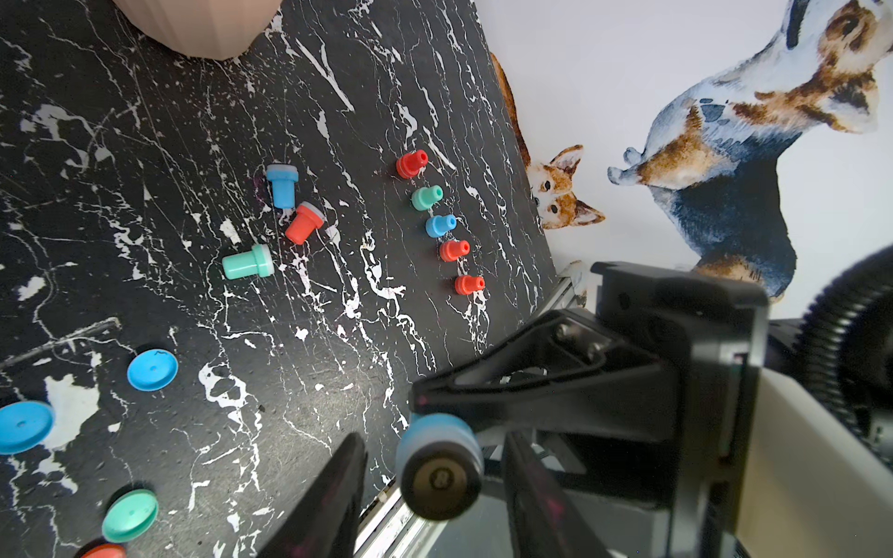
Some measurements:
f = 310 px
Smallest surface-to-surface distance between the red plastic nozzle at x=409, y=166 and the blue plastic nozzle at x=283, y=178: 0.13 metres
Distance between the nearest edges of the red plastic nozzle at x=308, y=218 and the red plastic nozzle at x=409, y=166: 0.13 metres
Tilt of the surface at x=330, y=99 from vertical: 90 deg
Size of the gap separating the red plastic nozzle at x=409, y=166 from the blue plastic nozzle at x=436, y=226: 0.05 metres
